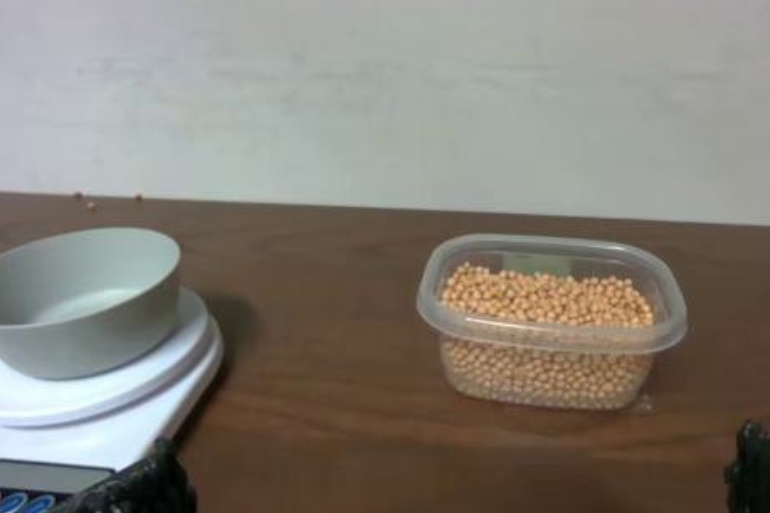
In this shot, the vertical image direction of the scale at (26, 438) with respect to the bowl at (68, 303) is down.
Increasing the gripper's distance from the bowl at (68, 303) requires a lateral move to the right.
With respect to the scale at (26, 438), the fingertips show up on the right side of the frame.
